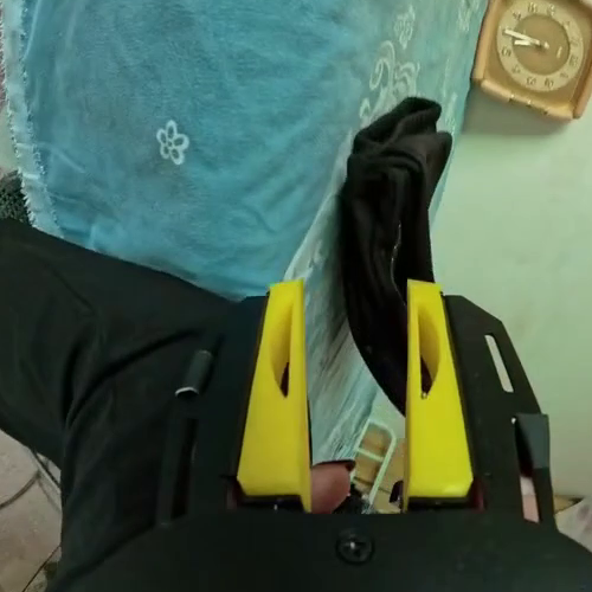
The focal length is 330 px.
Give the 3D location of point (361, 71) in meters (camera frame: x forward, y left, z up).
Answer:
(0.195, -0.039, 0.154)

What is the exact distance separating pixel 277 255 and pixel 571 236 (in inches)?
47.10

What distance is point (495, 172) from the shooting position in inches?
37.30

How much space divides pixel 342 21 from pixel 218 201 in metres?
0.125

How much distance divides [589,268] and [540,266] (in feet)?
0.636

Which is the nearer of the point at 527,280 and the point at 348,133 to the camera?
the point at 348,133

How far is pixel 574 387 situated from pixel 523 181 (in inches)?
40.18

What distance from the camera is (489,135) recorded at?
0.895 meters

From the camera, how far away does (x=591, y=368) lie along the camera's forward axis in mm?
1067

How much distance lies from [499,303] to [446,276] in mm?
250

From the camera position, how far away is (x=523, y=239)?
3.296 feet

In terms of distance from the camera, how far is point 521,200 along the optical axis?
3.090 ft

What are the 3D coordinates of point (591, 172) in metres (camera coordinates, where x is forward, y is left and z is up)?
(0.752, -0.939, 0.418)

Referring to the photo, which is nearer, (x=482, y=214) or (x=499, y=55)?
(x=499, y=55)

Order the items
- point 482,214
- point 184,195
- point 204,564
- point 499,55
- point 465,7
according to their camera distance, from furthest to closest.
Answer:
point 482,214
point 499,55
point 465,7
point 184,195
point 204,564

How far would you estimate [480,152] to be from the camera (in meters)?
0.943

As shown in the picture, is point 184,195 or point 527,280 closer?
point 184,195

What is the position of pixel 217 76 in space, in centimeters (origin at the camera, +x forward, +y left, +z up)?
(13.9, 4.1, 10.4)

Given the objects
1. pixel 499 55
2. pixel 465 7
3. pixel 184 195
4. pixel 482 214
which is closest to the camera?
pixel 184 195

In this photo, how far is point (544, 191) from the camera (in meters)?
0.879

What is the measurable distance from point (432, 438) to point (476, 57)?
1.043 m

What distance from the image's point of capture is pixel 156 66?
0.475ft

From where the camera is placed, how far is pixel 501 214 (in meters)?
1.010
